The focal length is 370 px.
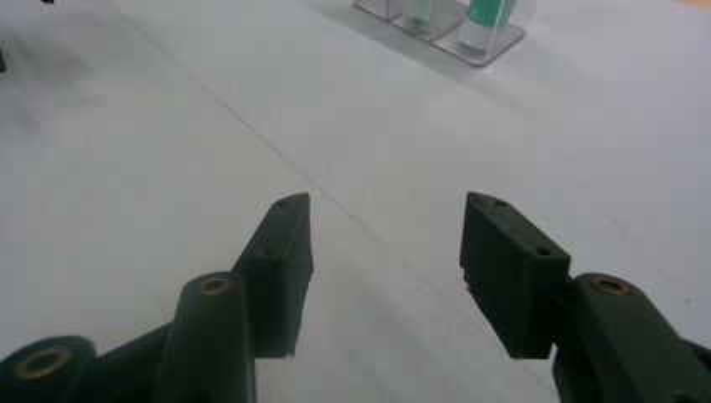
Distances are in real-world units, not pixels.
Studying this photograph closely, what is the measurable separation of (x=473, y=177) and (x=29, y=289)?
0.741 feet

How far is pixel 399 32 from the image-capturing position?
26.9 cm

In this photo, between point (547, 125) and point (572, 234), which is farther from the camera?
point (547, 125)

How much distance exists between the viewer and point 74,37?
29.1 centimetres

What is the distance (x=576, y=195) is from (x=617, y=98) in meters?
0.083

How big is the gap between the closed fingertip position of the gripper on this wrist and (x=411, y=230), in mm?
69

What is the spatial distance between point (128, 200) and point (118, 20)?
0.646 feet

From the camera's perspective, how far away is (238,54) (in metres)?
0.266

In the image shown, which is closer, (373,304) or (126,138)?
(373,304)

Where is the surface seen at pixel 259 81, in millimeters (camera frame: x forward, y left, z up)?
(248, 65, 81)

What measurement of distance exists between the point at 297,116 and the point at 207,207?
0.255ft

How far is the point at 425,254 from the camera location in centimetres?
17.1

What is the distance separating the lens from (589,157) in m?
0.195

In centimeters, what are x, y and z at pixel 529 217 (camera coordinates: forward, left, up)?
(17.8, -8.5, -0.8)

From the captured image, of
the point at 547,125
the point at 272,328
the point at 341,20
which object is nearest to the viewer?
the point at 272,328

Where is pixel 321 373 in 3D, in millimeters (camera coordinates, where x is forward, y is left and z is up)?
(147, 14, -70)

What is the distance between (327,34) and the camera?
27.3 centimetres

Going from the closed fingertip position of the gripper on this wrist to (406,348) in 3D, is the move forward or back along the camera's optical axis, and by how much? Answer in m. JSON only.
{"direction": "forward", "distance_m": 0.037}

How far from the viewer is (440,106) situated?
0.732 feet

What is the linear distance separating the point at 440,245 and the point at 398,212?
27 millimetres

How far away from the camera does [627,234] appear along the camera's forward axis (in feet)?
0.556

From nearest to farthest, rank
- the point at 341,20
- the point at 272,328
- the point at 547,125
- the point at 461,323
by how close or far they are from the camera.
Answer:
1. the point at 272,328
2. the point at 461,323
3. the point at 547,125
4. the point at 341,20

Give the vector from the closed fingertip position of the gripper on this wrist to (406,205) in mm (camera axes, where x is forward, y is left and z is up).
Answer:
(74, -18, 4)

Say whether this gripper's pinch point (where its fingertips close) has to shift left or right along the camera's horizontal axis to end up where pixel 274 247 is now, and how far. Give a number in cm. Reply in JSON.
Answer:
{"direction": "left", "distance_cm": 2.5}

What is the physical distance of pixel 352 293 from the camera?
0.163 metres

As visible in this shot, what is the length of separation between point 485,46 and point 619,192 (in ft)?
0.390

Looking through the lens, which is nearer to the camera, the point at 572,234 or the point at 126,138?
the point at 572,234
